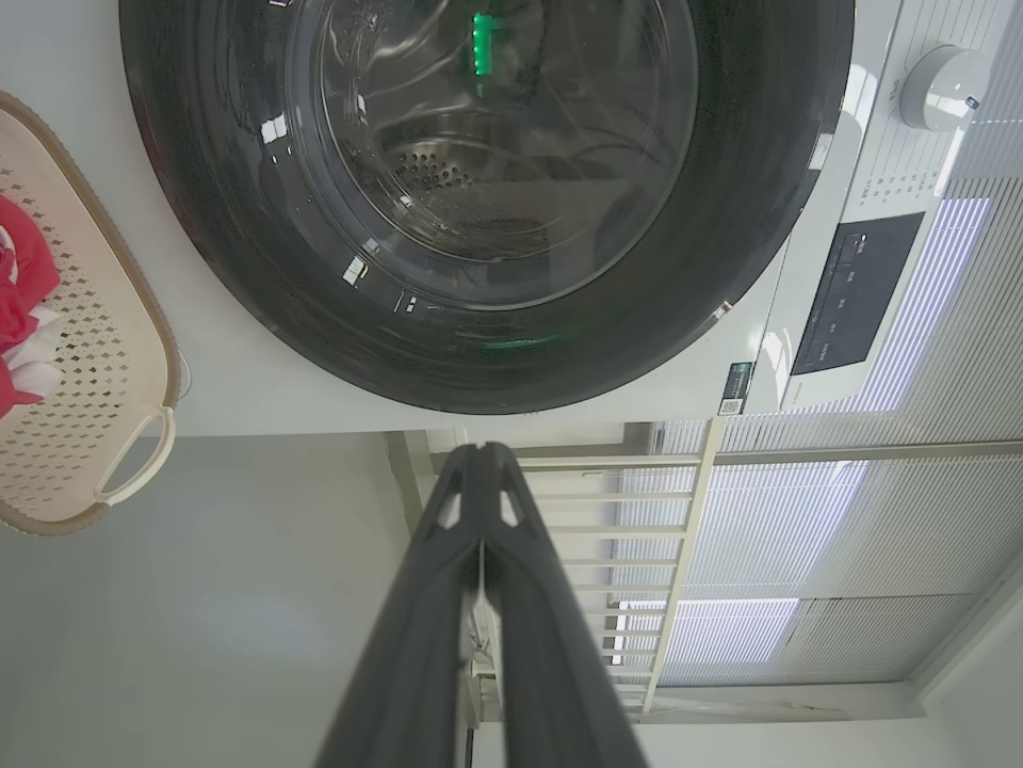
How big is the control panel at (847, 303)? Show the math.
True span: about 14.6 cm
Endpoints: (822, 370), (881, 219)
Apparent span = sqrt((881 - 822)^2 + (370 - 219)^2) = 162 px
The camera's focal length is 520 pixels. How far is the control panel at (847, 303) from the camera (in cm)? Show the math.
Distance = focal length * true span / apparent span = 520 * 14.6 / 162 = 46.9 cm
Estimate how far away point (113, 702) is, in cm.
57.2
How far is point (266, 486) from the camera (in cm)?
95.5
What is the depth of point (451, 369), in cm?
47.4
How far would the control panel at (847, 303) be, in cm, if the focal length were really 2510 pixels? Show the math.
Distance = focal length * true span / apparent span = 2510 * 14.6 / 162 = 226.2 cm
